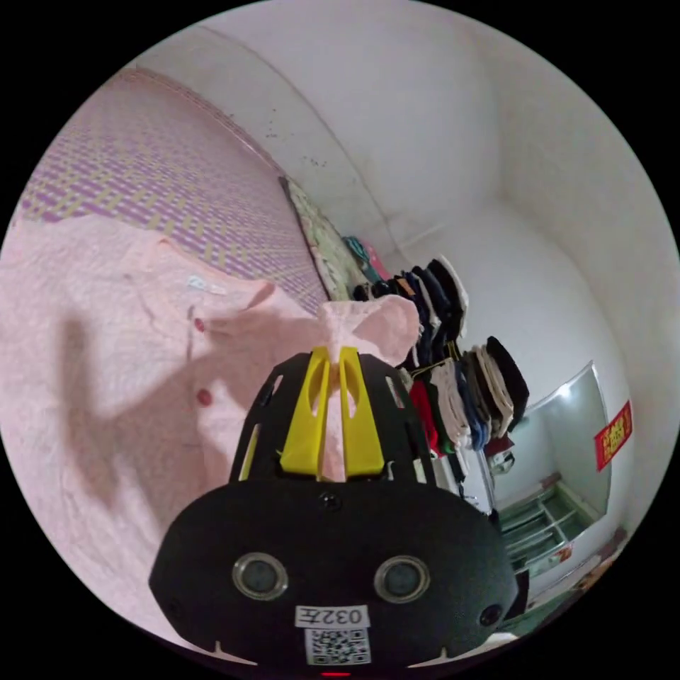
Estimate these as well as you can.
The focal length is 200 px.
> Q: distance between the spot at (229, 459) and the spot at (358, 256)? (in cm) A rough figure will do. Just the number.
154
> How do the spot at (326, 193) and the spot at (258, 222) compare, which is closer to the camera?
spot at (258, 222)
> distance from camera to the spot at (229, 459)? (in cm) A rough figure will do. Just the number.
14
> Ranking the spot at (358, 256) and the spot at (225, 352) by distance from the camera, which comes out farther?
spot at (358, 256)
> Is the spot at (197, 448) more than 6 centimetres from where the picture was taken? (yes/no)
yes
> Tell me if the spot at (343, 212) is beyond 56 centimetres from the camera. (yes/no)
yes
